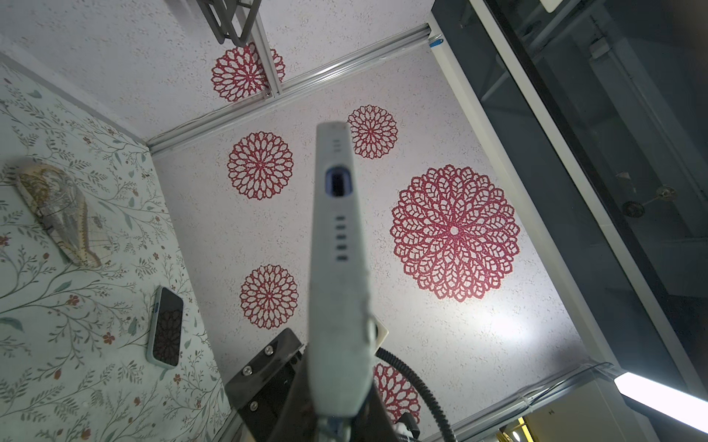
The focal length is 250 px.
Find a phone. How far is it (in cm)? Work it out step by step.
Pixel: (166, 326)
Edge pixels: (161, 366), (171, 290)
Span in the image = √((171 − 161)² + (366 − 290)²) = 77 px
Physical span ≈ 14.6 cm
Distance from the camera = focal length × physical span ÷ span in the image = 250 × 14.6 ÷ 77 = 47.4 cm
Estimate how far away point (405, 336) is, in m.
0.705
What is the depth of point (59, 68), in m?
0.477
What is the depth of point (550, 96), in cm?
155.2
